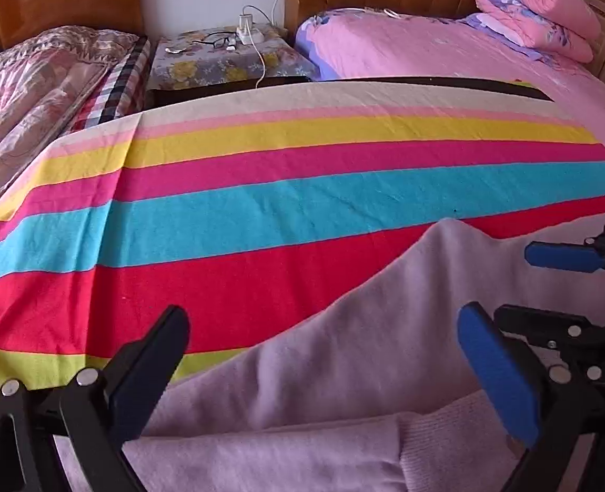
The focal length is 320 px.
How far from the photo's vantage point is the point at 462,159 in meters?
0.288

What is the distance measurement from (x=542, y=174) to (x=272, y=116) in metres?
0.306

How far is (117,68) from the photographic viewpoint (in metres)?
0.823

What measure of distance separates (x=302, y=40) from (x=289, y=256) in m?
1.124

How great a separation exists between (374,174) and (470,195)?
90mm

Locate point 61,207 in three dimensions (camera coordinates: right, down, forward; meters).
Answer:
(-0.218, -0.028, 0.233)

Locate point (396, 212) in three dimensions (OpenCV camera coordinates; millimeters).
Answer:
(72, -25, 244)

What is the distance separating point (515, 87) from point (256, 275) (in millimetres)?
536

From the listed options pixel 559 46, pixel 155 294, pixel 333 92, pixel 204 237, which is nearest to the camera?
pixel 155 294

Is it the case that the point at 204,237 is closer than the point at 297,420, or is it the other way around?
the point at 297,420

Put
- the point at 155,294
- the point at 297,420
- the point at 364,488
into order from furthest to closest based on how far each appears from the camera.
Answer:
the point at 155,294, the point at 297,420, the point at 364,488

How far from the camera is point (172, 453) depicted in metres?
0.120

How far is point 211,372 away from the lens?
151 millimetres

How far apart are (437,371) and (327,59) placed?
994 mm

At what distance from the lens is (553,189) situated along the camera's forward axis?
0.893ft

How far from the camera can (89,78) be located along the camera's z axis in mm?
757

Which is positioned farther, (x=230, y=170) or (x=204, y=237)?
(x=230, y=170)

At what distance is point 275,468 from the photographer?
0.116 metres

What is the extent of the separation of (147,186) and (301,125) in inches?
6.16

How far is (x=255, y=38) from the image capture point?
977mm

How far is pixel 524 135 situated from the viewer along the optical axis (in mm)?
331

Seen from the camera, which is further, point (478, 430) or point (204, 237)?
point (204, 237)

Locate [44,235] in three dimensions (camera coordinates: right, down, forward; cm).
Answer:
(-22.1, -0.3, 21.4)
